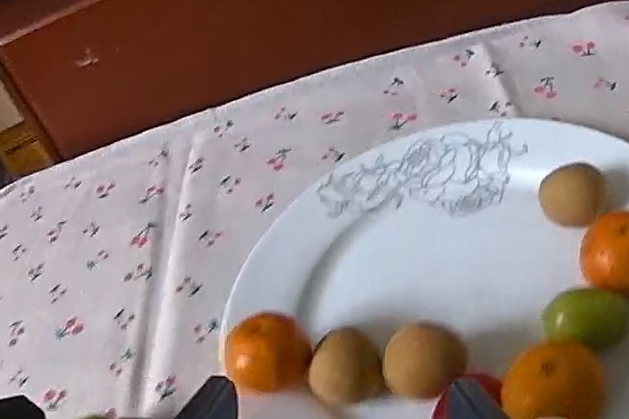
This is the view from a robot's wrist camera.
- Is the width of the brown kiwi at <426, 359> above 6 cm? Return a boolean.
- false
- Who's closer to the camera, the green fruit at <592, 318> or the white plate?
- the green fruit
